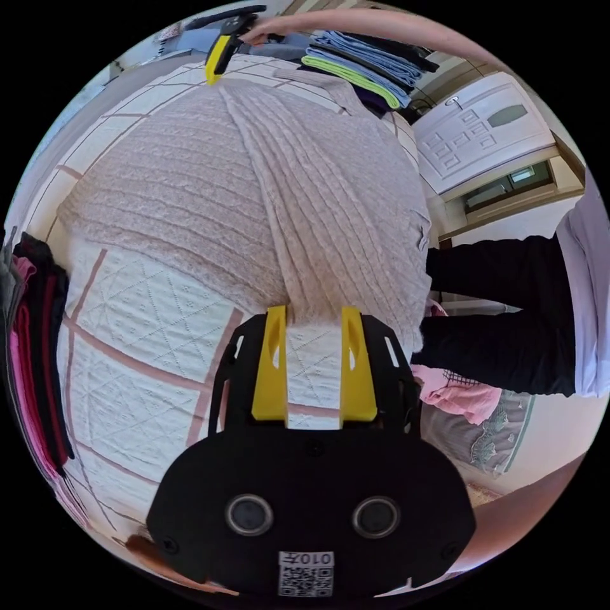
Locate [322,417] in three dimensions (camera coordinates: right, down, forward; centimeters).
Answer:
(2.0, 13.4, 20.3)

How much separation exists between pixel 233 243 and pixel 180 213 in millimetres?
77

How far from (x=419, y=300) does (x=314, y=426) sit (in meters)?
0.267

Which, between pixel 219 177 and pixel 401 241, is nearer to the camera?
pixel 219 177

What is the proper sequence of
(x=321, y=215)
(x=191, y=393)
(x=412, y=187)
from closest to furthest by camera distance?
(x=191, y=393)
(x=321, y=215)
(x=412, y=187)

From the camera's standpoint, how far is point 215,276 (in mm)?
169

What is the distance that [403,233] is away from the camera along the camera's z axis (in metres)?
0.282

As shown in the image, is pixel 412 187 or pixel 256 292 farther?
pixel 412 187

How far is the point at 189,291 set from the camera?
0.162 meters

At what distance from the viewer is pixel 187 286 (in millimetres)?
161

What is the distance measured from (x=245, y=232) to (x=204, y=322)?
106mm

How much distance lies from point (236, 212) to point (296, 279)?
0.349ft

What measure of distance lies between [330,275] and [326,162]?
0.201 meters

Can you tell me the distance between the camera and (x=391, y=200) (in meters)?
0.280

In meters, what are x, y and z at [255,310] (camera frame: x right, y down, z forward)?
(-0.054, -0.001, 0.183)

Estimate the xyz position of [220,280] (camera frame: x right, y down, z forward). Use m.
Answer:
(-0.089, -0.032, 0.171)

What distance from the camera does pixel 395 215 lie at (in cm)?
27.9

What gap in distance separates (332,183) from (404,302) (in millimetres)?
218

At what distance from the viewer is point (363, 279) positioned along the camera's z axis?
230mm

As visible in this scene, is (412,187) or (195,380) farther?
(412,187)

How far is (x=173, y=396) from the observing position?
14.7cm

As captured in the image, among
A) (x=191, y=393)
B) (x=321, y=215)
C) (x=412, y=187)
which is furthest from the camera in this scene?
(x=412, y=187)

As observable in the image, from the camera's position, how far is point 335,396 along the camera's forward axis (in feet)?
0.694
